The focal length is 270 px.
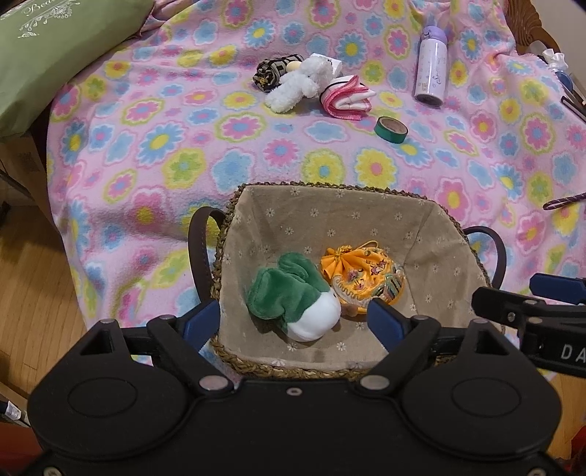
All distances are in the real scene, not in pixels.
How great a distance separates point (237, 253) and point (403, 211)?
188mm

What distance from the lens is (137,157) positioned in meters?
0.296

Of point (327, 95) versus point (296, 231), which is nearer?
point (296, 231)

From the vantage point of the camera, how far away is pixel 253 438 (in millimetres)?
43

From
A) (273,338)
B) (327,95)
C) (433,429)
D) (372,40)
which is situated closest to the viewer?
(433,429)

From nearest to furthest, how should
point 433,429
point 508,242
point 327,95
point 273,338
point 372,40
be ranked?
point 433,429 < point 273,338 < point 508,242 < point 327,95 < point 372,40

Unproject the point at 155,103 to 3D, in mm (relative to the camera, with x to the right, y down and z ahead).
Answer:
(-226, -216, 356)

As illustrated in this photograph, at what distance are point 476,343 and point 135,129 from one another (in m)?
0.424

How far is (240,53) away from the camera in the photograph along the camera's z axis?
43.8cm

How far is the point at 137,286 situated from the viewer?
10.52 inches

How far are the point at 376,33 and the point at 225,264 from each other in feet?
1.797

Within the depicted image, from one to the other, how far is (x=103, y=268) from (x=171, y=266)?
0.295ft

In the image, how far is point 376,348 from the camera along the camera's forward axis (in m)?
0.250

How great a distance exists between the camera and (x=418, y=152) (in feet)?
1.137

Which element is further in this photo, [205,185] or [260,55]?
[260,55]

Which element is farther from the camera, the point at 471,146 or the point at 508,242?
the point at 471,146

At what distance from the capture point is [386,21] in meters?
0.412

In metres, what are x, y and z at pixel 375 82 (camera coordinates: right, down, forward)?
(0.166, -0.325, 0.482)

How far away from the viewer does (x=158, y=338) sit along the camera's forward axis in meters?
0.077

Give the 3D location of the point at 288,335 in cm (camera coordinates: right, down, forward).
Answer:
(-0.7, 9.3, 24.8)

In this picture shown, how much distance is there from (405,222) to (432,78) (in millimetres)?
367

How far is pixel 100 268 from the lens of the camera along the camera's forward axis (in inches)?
10.22

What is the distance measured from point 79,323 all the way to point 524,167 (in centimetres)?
124.3
